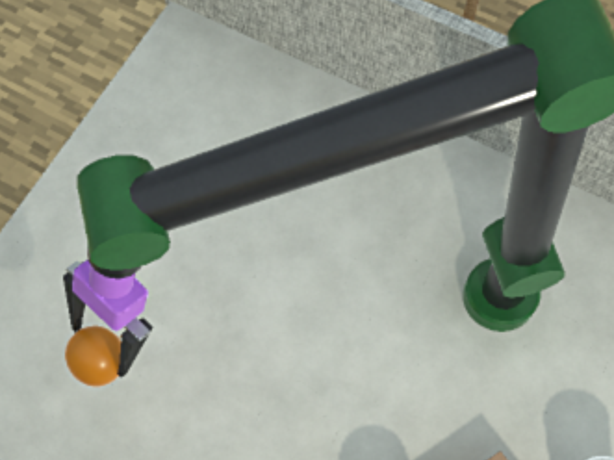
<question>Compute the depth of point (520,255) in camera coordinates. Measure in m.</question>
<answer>1.06 metres.</answer>
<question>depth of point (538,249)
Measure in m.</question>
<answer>1.04 metres.</answer>
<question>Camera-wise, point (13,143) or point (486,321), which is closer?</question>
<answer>Point (486,321).</answer>
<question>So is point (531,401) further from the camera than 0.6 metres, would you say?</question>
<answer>Yep.</answer>
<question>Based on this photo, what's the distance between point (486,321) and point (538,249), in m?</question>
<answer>0.21 metres.</answer>
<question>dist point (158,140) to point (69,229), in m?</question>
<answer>0.19 metres.</answer>
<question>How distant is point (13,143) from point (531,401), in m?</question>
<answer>1.41 metres.</answer>
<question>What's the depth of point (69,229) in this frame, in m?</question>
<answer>1.31 metres.</answer>
